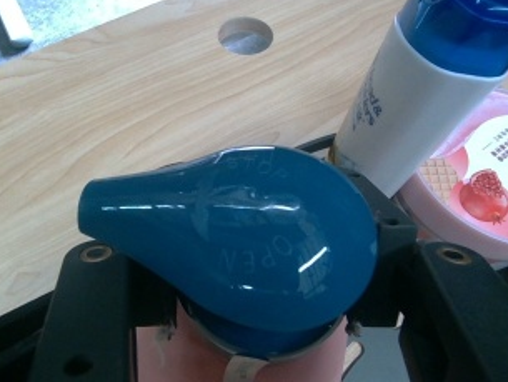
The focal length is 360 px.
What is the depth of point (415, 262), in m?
0.07
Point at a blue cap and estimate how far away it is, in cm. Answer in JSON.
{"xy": [470, 22], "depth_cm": 9.6}
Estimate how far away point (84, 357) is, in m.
0.05
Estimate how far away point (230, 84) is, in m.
0.30
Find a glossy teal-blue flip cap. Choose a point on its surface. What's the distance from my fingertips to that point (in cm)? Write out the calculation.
Where the fingertips would meet: pixel (250, 206), depth ≈ 11.4 cm
Glossy teal-blue flip cap: pixel (245, 221), depth ≈ 6.9 cm
Ahead = object depth − fingertip depth = 6.9 − 11.4 = -4.5 cm
Right of the fingertips ≈ -0.5 cm
Down from the fingertips ≈ 0.0 cm
Total distance = √(ahead² + right² + down²) = √((-4.5)² + (-0.5)² + 0.0²) = 4.5 cm
